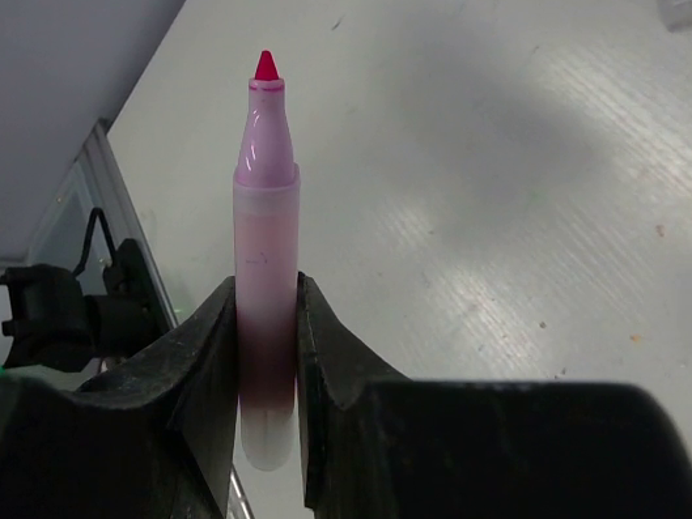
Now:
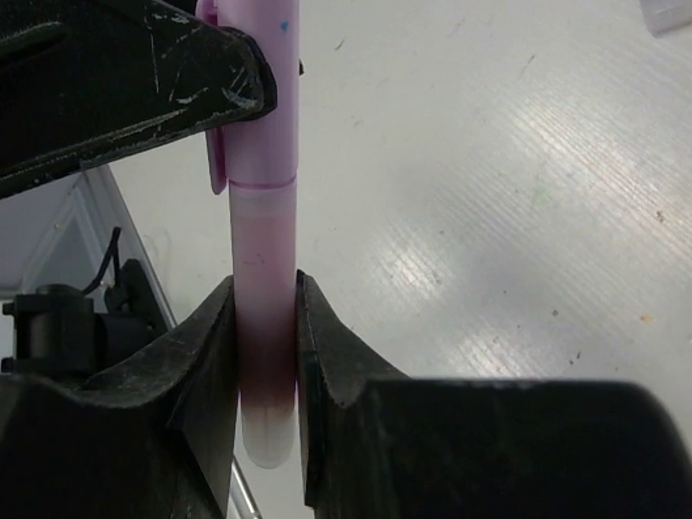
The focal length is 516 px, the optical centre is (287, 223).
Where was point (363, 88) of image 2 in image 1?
[359, 73]
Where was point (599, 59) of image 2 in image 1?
[608, 54]
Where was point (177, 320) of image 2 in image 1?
[171, 302]
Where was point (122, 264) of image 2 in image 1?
[118, 244]
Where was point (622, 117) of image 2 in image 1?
[627, 119]
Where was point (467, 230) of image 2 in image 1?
[459, 232]
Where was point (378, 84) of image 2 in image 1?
[375, 69]
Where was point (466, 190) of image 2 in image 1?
[459, 189]
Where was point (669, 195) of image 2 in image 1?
[671, 209]
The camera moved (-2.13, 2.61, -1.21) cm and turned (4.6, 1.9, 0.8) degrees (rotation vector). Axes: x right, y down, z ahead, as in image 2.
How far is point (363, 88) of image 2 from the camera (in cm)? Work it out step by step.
Same point in image 1: (359, 73)
Lens distortion: small
With the camera's turn undone = (359, 73) rotated by (-4.6, -1.9, -0.8) degrees = (339, 117)
Parallax in y = 117 − 88 = 29 px
Pixels from centre = 117 − 223 = -106 px
Depth = (focal length × move down − pixels from centre × move ahead) ÷ parallax = (516 × 2.61 − (-106) × (-1.21)) ÷ 29 = (1346.76 − 128.26) ÷ 29 = 1218.5 ÷ 29 = 42.0 cm
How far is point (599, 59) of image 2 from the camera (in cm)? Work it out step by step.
Same point in image 1: (608, 54)
Lens distortion: small
With the camera's turn undone = (608, 54) rotated by (-4.6, -1.9, -0.8) degrees = (576, 97)
Parallax in y = 97 − 59 = 38 px
Pixels from centre = 97 − 223 = -126 px
Depth = (focal length × move down − pixels from centre × move ahead) ÷ parallax = (516 × 2.61 − (-126) × (-1.21)) ÷ 38 = (1346.76 − 152.46) ÷ 38 = 1194.3 ÷ 38 = 31.4 cm
